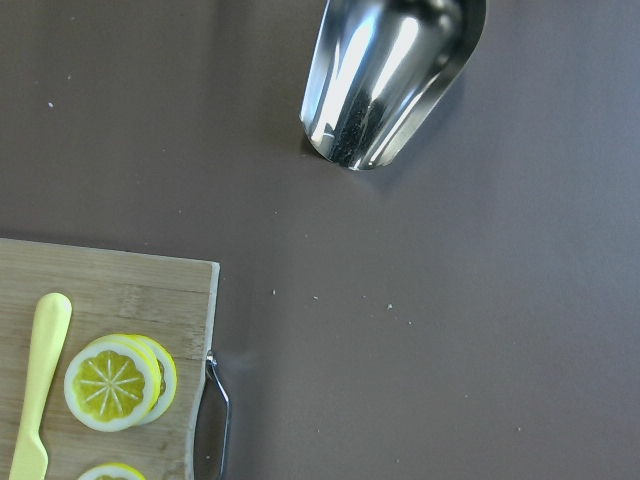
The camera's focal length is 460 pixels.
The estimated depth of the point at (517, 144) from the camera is 32.3 centimetres.
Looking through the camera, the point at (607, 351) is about 32.0 centimetres away.
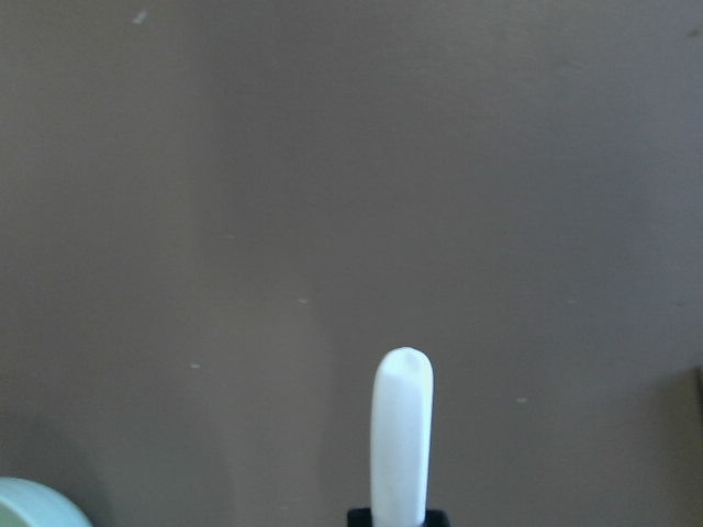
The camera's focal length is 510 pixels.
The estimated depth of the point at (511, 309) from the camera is 25.9 centimetres.
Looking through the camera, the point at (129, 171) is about 30.7 centimetres away.
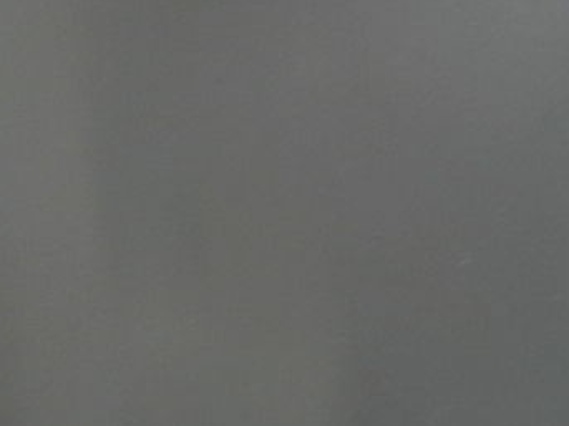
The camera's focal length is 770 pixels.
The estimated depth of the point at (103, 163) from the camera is 35.5 centimetres.
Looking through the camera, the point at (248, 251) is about 32.6 centimetres away.
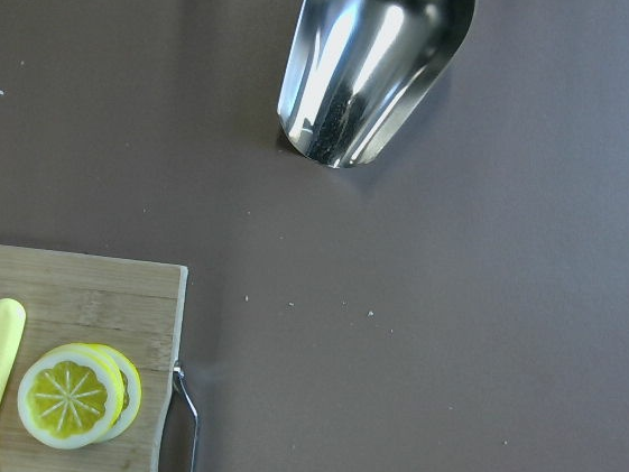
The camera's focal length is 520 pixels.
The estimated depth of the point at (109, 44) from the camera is 33.8 centimetres.
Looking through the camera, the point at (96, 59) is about 33.7 centimetres away.
